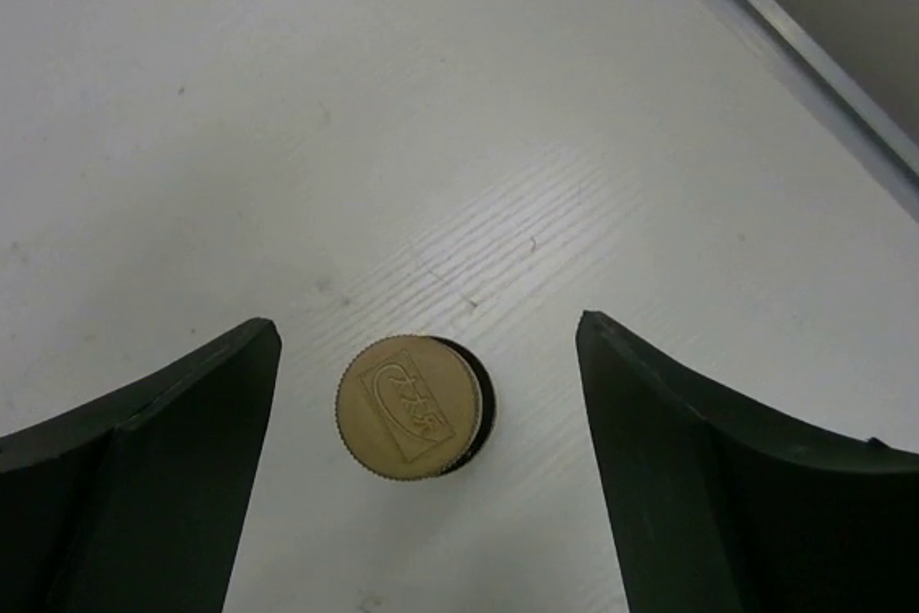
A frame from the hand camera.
### How far are the pincers' tips from the gold-capped bottle at pixel 409,410? (in cm)
Approximately 3 cm.

### Hey, is the metal rail at pixel 771,30 within 10 cm of your fingertips right now?
No.

